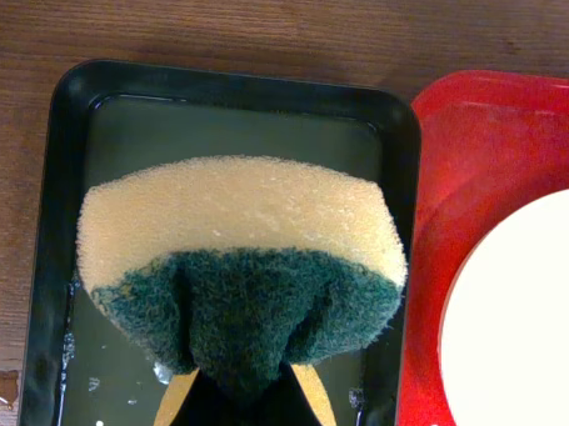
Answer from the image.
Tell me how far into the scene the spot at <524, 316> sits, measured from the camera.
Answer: 0.26 m.
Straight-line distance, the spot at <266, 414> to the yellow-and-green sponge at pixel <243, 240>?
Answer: 0.03 m.
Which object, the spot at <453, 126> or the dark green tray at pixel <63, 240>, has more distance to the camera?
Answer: The spot at <453, 126>.
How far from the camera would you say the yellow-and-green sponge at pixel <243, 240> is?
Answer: 0.06 m.
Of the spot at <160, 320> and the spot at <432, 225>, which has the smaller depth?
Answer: The spot at <160, 320>.
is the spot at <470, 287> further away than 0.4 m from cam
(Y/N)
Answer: N.
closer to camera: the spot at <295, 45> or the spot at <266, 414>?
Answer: The spot at <266, 414>.
